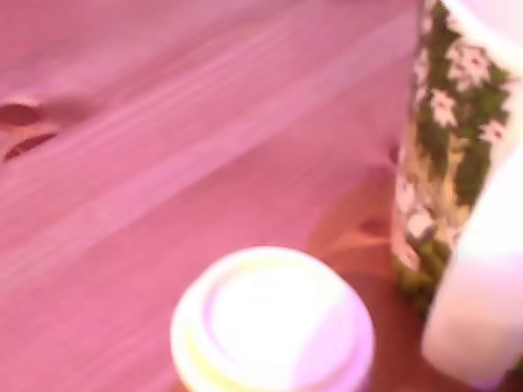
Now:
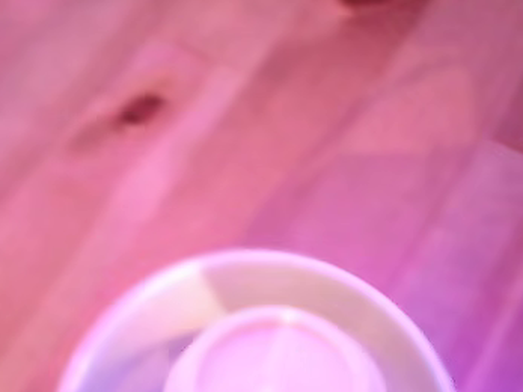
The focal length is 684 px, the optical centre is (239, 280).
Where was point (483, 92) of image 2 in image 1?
out of view
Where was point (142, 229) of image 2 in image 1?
[397, 60]
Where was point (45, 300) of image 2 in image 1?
[293, 87]
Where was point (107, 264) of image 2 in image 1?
[359, 76]
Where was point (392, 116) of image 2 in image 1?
out of view
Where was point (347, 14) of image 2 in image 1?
out of view
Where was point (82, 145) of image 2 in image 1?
[345, 0]
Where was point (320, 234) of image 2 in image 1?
out of view
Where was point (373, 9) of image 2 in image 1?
out of view
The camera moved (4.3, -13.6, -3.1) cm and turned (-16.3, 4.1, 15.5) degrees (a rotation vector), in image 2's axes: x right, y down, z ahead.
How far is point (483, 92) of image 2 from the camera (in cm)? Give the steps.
Match in image 1: out of view, so can't triangulate
Depth ≈ 25.7 cm
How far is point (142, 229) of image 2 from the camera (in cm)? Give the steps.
Match in image 1: (397, 60)
Lens distortion: small
Corrected for the turn = (397, 60) rotated by (16.3, -4.1, -15.5) degrees = (265, -212)
Disparity in y = -212 − 229 = -441 px
Pixels from centre = -212 − 280 = -492 px
Depth = (focal length × move down − pixels from centre × move ahead) / disparity = (684 × (-13.6) − (-492) × (-3.1)) / (-441) = (-9302.4 − 1525.2) / (-441) = -10827.6 / (-441) = 24.6 cm
